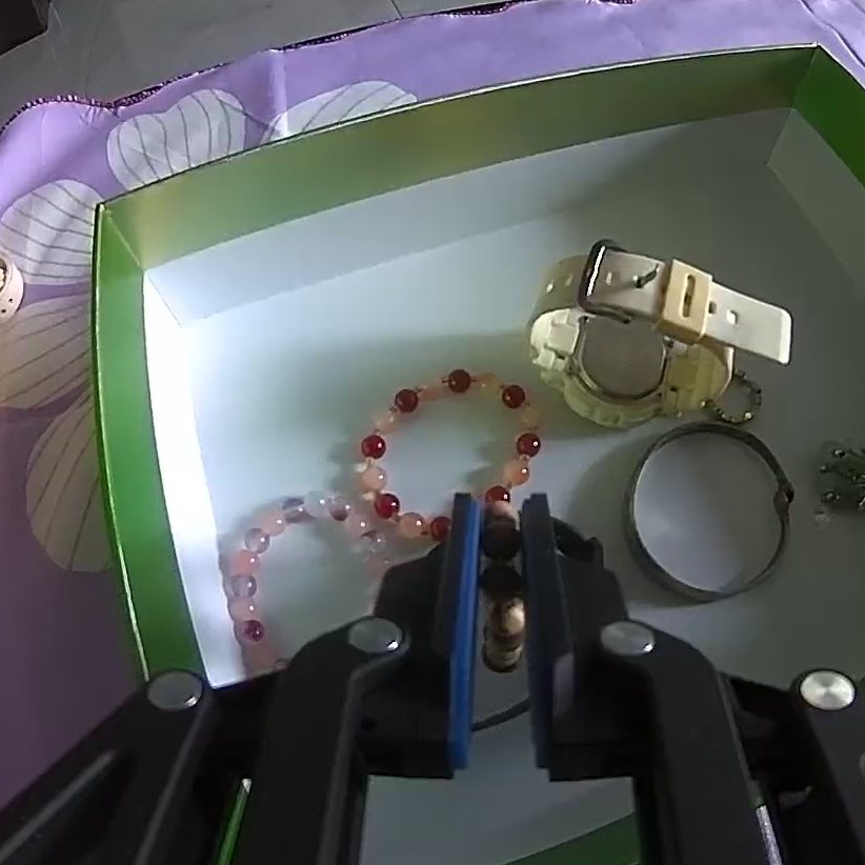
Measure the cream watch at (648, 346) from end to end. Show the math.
Physical span ≈ 6.3 cm
Edge pixels: (537, 300), (730, 380)
Span in pixels = √((730 − 537)² + (380 − 300)²) = 209 px
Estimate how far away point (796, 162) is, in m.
0.261
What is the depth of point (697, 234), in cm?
25.6
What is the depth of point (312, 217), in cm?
20.7
